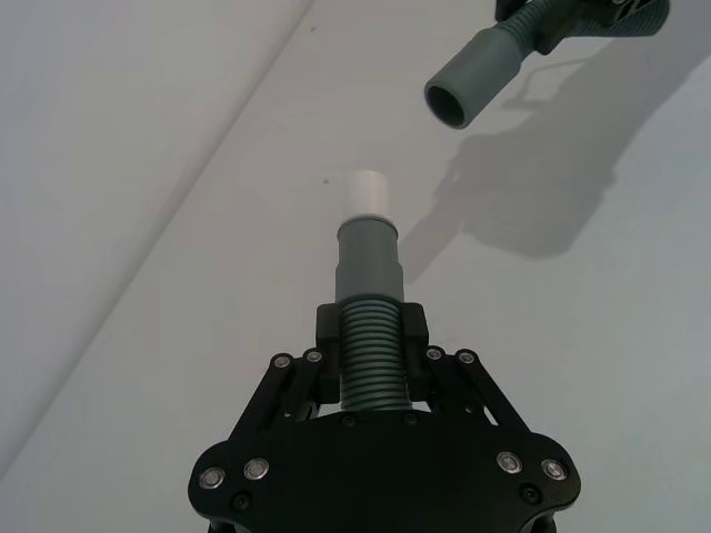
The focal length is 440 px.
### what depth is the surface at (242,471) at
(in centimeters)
9.5

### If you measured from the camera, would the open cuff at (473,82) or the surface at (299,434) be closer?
surface at (299,434)

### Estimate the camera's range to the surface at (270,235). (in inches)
12.5

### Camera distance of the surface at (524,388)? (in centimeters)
20.6

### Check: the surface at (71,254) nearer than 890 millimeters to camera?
yes

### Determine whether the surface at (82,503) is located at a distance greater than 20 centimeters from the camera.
yes

